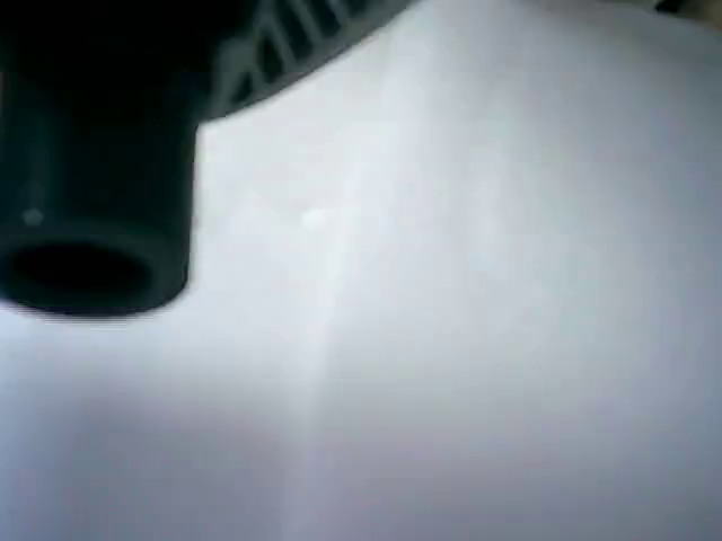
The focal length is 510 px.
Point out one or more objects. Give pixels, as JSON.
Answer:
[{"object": "black sleeve", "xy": [96, 192]}]

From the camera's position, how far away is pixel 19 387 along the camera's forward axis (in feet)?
0.665
